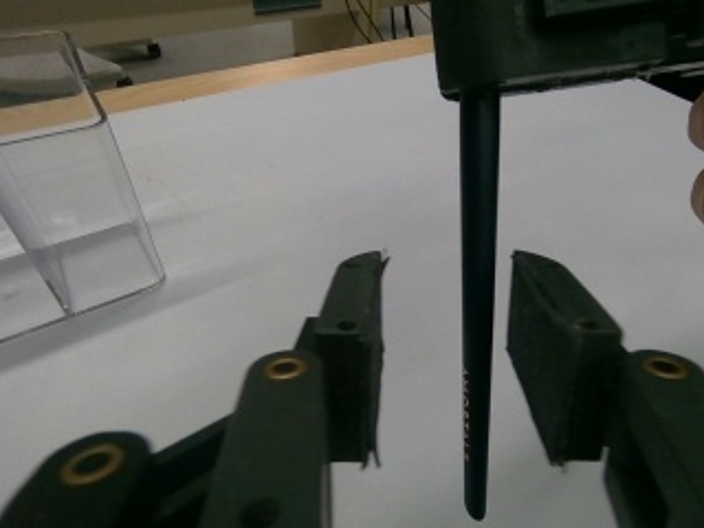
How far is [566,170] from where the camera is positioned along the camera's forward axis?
12.55 inches

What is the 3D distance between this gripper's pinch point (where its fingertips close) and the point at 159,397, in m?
0.137

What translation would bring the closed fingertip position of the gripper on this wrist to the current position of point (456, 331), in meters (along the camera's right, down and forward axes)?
(0.028, 0.024, 0.107)

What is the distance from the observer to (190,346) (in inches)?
8.48

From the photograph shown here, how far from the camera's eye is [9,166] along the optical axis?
0.177 m

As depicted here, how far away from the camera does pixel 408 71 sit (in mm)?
439

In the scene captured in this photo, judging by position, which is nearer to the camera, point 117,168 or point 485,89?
point 485,89

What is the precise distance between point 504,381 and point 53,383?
0.605 ft

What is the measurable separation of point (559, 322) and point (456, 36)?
52 millimetres

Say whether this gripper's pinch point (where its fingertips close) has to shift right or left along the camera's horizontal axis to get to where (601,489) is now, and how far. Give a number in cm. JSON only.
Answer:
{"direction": "right", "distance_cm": 7.0}

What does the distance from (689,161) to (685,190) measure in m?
0.043

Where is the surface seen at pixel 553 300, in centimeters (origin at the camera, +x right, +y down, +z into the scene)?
(3.5, 0.6, 8.1)

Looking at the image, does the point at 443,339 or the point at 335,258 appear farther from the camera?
the point at 335,258

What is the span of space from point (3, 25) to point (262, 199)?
1.206 m

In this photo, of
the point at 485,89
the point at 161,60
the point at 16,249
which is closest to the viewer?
the point at 485,89

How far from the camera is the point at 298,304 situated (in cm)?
23.2

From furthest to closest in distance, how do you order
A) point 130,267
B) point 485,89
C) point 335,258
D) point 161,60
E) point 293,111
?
point 161,60 > point 293,111 > point 335,258 > point 130,267 > point 485,89

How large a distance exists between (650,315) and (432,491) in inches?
5.63

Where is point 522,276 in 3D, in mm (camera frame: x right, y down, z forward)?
(34, 2, 93)

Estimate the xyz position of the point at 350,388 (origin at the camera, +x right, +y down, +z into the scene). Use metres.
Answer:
(0.000, 0.020, 0.077)

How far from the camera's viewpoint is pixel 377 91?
406mm

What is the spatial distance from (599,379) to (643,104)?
423 mm

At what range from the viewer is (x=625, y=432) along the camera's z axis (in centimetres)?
6.7

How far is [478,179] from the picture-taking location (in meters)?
0.074

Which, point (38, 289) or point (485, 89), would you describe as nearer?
point (485, 89)

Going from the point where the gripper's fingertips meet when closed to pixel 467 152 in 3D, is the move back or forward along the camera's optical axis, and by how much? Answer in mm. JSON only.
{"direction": "back", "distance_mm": 39}

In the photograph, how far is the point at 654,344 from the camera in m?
0.210
